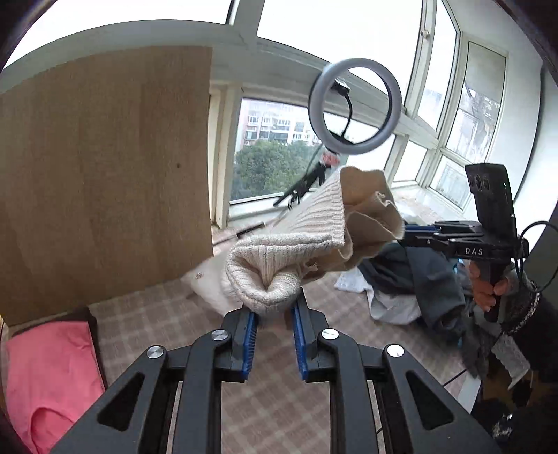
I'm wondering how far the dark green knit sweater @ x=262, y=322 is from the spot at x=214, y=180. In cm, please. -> Not in this picture
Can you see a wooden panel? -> Yes
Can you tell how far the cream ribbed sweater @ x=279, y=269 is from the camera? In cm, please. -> 11.4
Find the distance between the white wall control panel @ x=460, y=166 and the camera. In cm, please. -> Not in this picture
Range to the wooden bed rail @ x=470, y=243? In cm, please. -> No wooden bed rail visible
